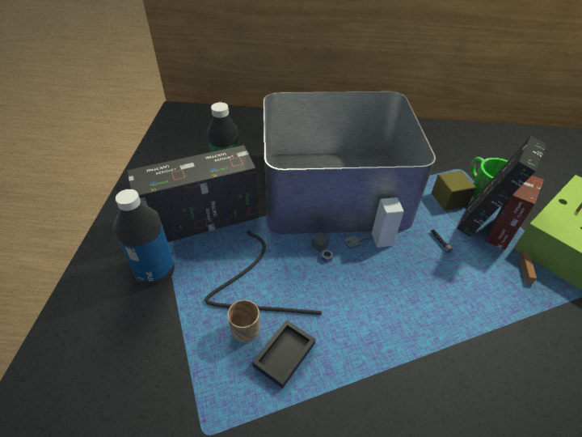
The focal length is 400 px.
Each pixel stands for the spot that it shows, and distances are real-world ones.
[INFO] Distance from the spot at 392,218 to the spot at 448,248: 128 millimeters
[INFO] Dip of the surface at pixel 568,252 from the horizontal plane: 90 deg
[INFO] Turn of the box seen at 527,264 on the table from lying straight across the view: 79 deg
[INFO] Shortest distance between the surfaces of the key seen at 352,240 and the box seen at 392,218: 5 millimeters
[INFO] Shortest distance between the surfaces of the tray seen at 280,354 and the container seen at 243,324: 24 millimeters
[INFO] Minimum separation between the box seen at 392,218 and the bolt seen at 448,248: 78 millimeters
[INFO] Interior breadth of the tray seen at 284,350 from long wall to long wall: 41 millimeters
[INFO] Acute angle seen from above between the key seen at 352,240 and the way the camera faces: 68 deg
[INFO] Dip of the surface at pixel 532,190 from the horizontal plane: 0 deg
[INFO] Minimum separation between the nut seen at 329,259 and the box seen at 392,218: 84 millimeters
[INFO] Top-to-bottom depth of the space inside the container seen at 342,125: 151 millimeters
